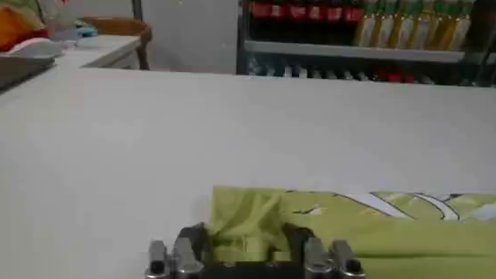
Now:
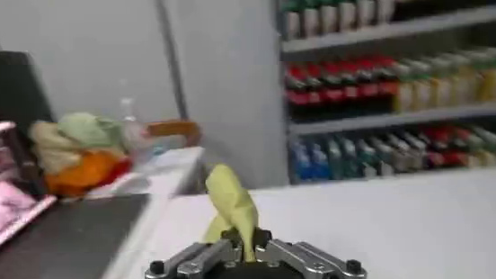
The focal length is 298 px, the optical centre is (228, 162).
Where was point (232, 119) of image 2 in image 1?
[191, 32]
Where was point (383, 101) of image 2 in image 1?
[346, 31]
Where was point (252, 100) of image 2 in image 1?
[215, 13]
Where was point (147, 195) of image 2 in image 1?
[52, 61]
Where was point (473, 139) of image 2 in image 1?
hidden
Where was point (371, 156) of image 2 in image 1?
hidden
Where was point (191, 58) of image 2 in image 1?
out of view
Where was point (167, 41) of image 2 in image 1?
out of view
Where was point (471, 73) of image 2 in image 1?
[434, 14]
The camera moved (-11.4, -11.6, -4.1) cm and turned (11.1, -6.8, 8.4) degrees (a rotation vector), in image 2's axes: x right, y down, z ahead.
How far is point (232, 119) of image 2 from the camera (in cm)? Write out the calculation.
Same point in image 1: (191, 32)
Lens distortion: small
With the camera's turn undone = (191, 32) rotated by (-11.1, 6.8, -8.4) degrees = (214, 101)
Parallax in x = 214 − 232 = -18 px
Pixels from centre = 214 − 228 = -14 px
Depth = (focal length × move right − pixels from centre × move ahead) ÷ parallax = (298 × (-11.4) − (-14) × (-4.1)) ÷ (-18) = (-3397.2 − 57.4) ÷ (-18) = -3454.6 ÷ (-18) = 191.9 cm
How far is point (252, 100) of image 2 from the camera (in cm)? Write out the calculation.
Same point in image 1: (215, 13)
Lens distortion: small
With the camera's turn undone = (215, 13) rotated by (-11.1, 6.8, -8.4) degrees = (234, 80)
Parallax in y = 80 − 100 = -20 px
Pixels from centre = 80 − 162 = -82 px
Depth = (focal length × move down − pixels from centre × move ahead) ÷ parallax = (298 × (-11.6) − (-82) × (-4.1)) ÷ (-20) = (-3456.8 − 336.2) ÷ (-20) = -3793 ÷ (-20) = 189.7 cm
